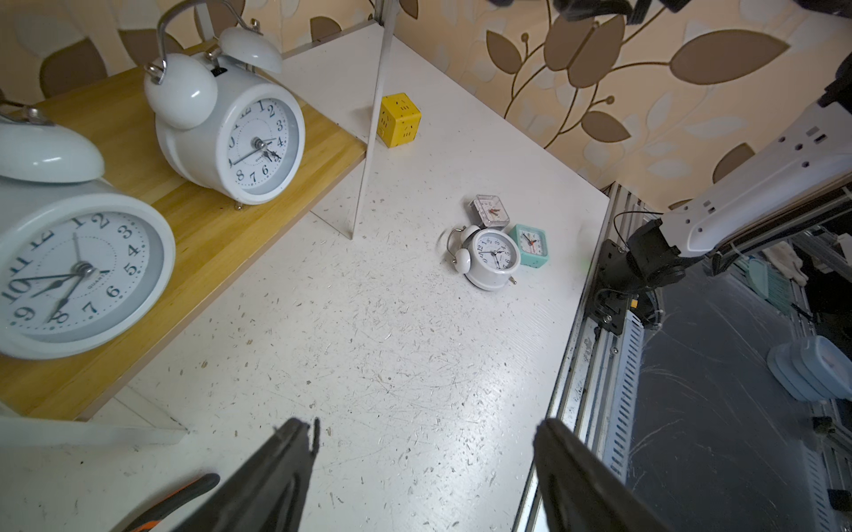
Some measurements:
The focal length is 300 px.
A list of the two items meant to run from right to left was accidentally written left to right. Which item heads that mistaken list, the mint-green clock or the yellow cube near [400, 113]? the yellow cube
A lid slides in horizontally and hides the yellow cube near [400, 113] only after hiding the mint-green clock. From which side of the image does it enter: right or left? right
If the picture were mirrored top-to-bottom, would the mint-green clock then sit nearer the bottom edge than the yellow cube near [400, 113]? no
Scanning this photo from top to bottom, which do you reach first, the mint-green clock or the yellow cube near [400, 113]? the yellow cube
